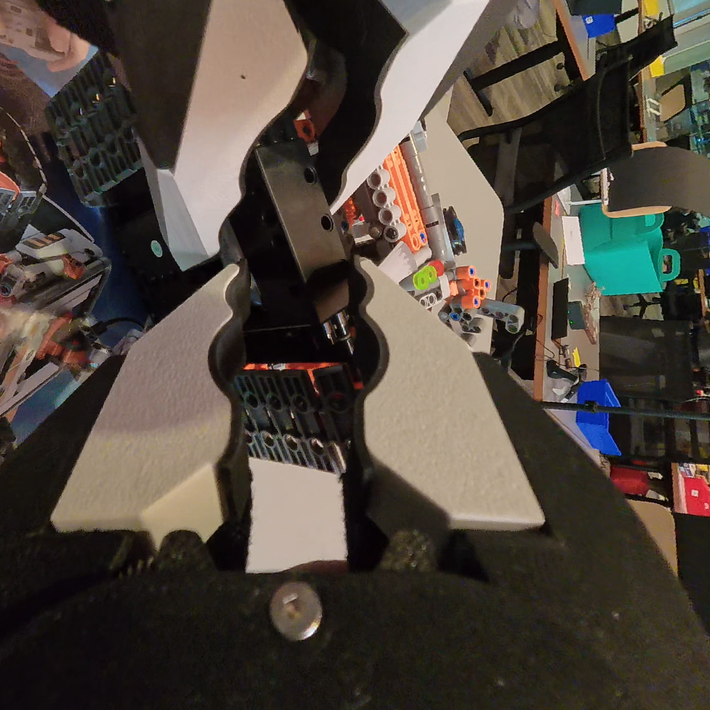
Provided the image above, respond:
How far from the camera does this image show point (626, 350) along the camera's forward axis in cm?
258.3

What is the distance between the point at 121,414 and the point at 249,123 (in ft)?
0.22

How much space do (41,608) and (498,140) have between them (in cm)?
207.9

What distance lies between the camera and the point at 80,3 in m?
0.07

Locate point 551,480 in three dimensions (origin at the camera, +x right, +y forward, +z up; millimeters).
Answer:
(29, 75, -18)

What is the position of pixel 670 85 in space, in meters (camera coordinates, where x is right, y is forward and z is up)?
(3.304, 4.843, 2.905)

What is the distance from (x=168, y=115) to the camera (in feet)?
0.25

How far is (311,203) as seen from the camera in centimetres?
13.7

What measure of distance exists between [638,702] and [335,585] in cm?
3.1

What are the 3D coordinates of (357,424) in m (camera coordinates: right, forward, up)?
(0.000, 0.079, -0.011)

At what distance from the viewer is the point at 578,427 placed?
199.1 centimetres

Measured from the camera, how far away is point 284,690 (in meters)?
0.05

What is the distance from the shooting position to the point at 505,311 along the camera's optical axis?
0.27 metres

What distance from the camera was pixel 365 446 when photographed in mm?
76

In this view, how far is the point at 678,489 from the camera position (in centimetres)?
351.2

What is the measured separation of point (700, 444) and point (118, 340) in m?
3.85
